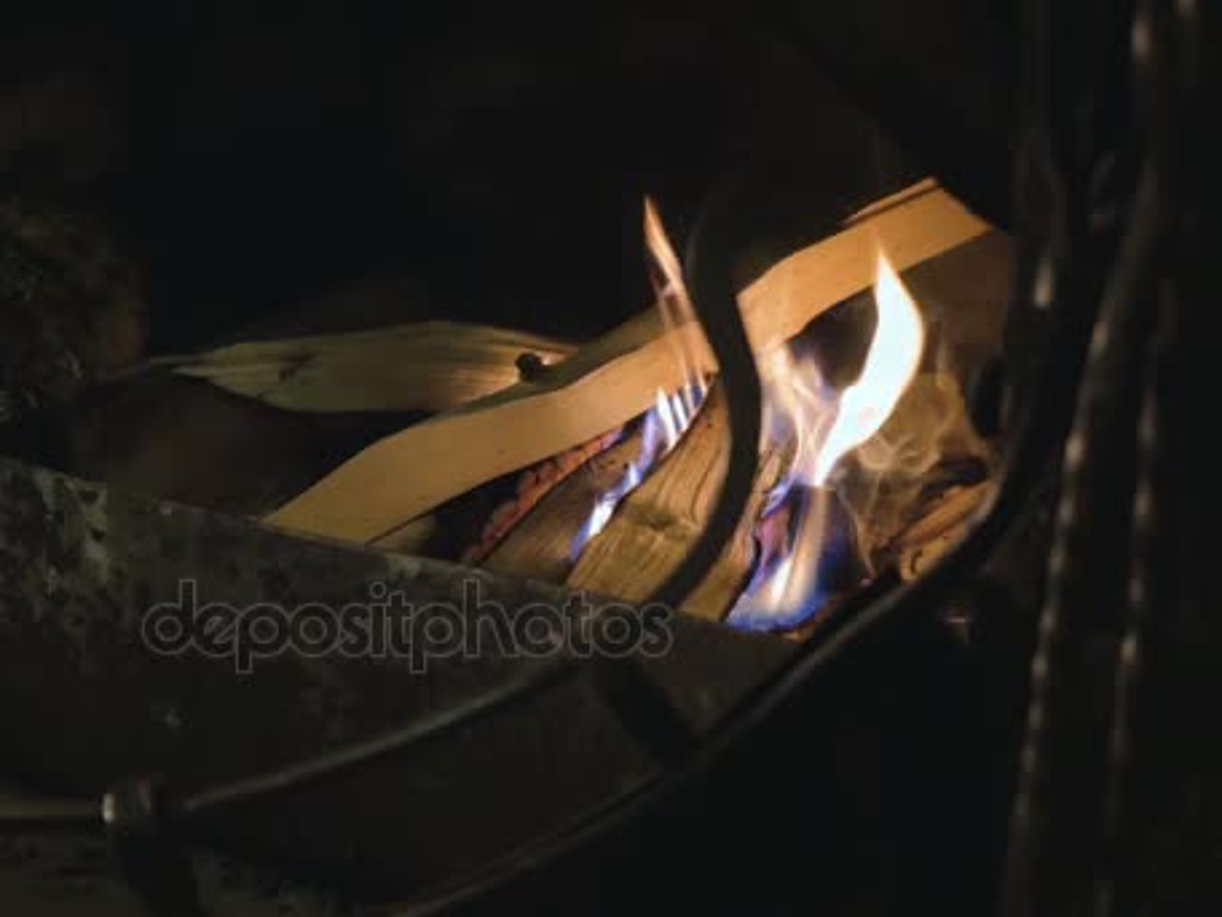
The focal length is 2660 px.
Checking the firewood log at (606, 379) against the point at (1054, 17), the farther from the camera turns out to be the firewood log at (606, 379).
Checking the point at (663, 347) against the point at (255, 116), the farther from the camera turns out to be the point at (255, 116).
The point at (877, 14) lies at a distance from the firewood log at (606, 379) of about 26.7 centimeters.
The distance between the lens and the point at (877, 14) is 82.0 centimeters.
